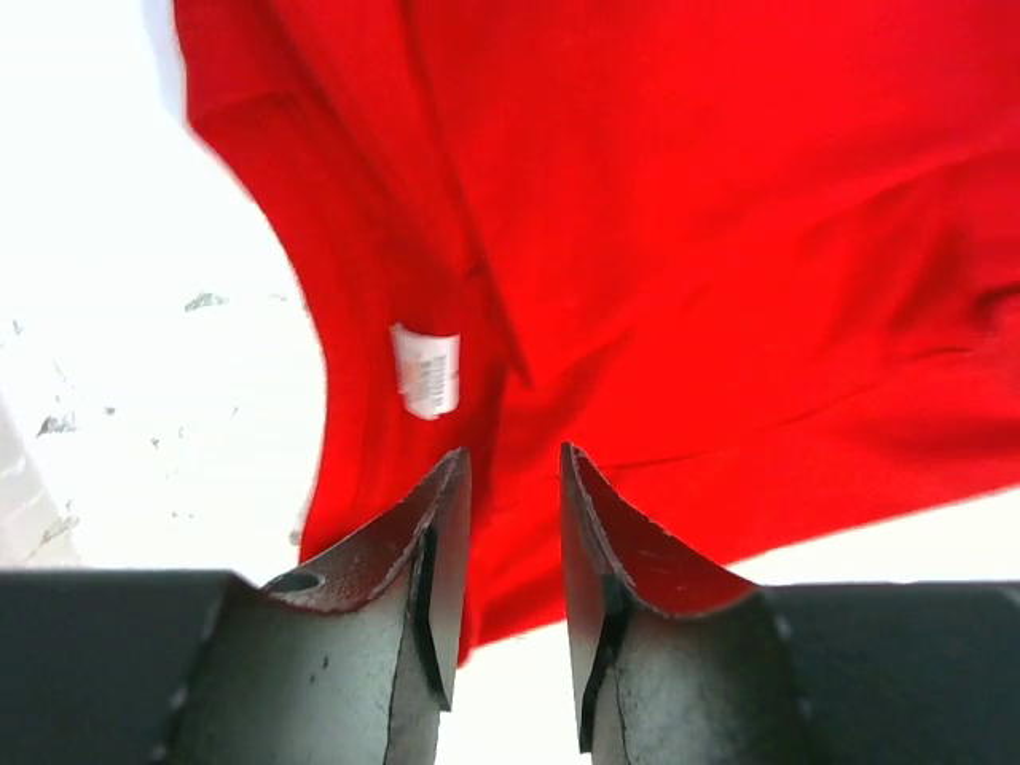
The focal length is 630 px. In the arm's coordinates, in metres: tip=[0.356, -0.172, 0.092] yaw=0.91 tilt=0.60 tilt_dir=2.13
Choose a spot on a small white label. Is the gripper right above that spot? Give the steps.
Small white label: at (426, 359)
Where the gripper would land: (469, 381)
Error right in the picture ≈ -0.014 m
Error up in the picture ≈ 0.012 m
Picture right, in the arm's axes = (cos(yaw), sin(yaw)) = (cos(0.91), sin(0.91)) = (0.614, 0.790)
Picture up, in the arm's axes = (-sin(yaw), cos(yaw)) = (-0.790, 0.614)
Move = error right × picture right + error up × picture up = -0.014 × (0.614, 0.790) + 0.012 × (-0.790, 0.614) = (-0.018, -0.004) m
Target = tip + move = (0.356, -0.172) + (-0.018, -0.004) = (0.338, -0.176) m
Distance to move = √((-0.018)² + (-0.004)²) = 0.018 m
Lined up (within 0.02 m)? 0.018 < 0.02, so yes
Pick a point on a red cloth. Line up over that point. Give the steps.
Red cloth: at (710, 231)
Where the gripper would land: (469, 381)
Error right in the picture ≈ 0.082 m
Error up in the picture ≈ 0.048 m
Picture right, in the arm's axes = (cos(yaw), sin(yaw)) = (cos(0.91), sin(0.91)) = (0.614, 0.790)
Picture up, in the arm's axes = (-sin(yaw), cos(yaw)) = (-0.790, 0.614)
Move = error right × picture right + error up × picture up = 0.082 × (0.614, 0.790) + 0.048 × (-0.790, 0.614) = (0.012, 0.094) m
Target = tip + move = (0.356, -0.172) + (0.012, 0.094) = (0.368, -0.078) m
Distance to move = √(0.012² + 0.094²) = 0.095 m
Lined up before moving (within 0.02 m)? 0.095 ≥ 0.02, so no
